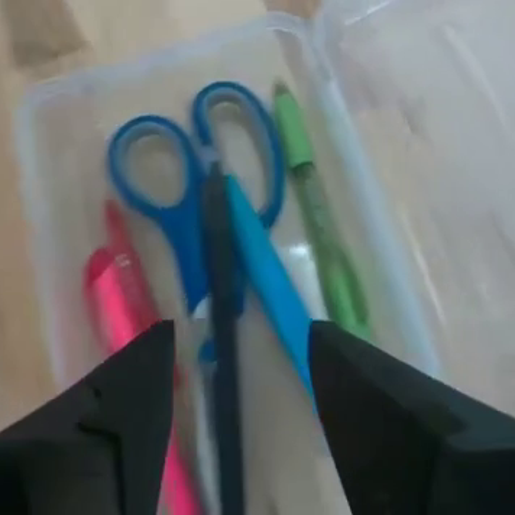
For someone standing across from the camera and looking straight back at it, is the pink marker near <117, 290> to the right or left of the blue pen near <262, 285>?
right
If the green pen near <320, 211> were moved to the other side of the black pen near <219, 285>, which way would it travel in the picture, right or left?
left
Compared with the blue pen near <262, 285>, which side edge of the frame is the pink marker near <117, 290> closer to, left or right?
left
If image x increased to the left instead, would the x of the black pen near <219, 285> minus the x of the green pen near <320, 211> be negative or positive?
positive
